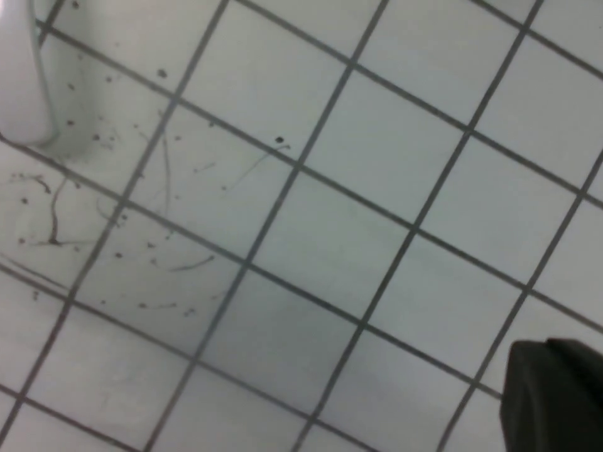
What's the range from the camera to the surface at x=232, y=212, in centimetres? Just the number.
20.5
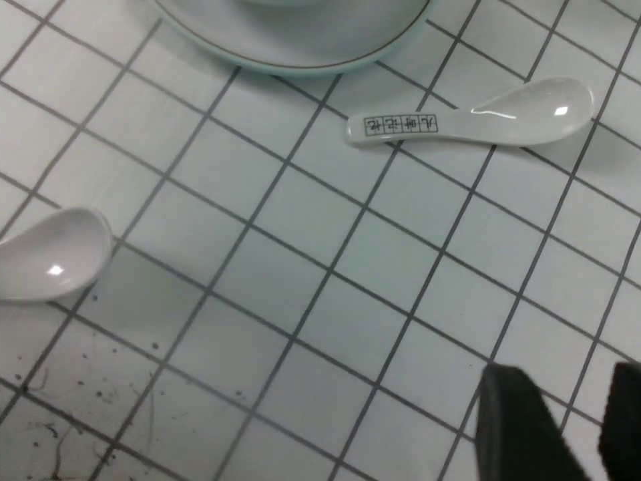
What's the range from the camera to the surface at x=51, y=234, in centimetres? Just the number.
29.8
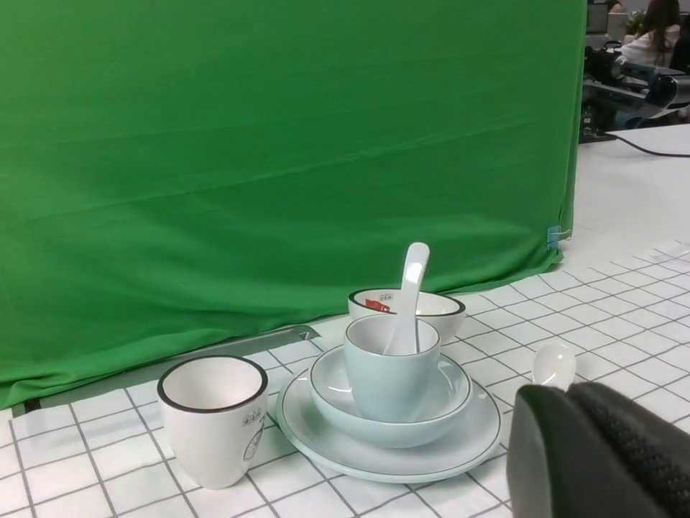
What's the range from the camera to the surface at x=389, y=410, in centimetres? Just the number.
49.1
